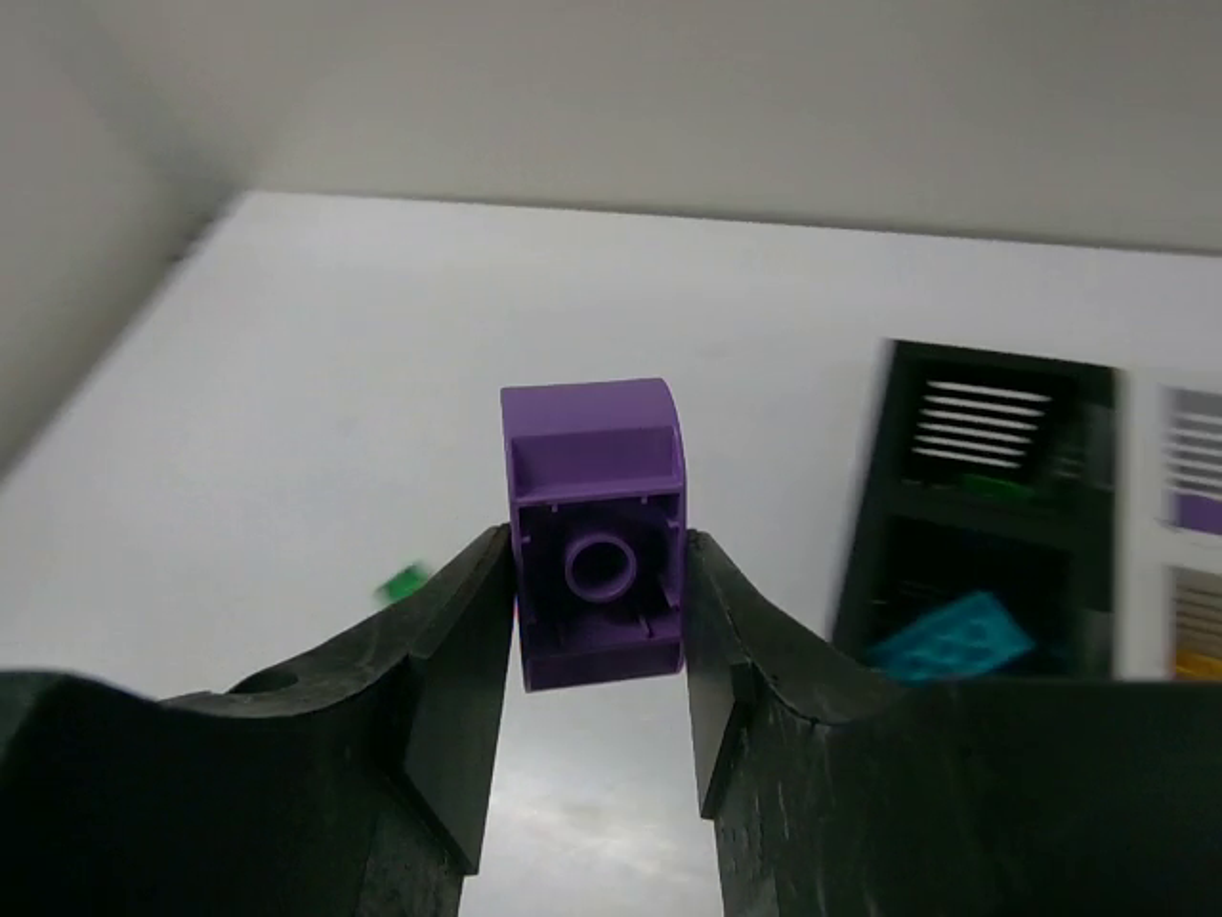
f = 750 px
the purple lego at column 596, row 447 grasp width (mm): 31
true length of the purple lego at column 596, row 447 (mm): 58
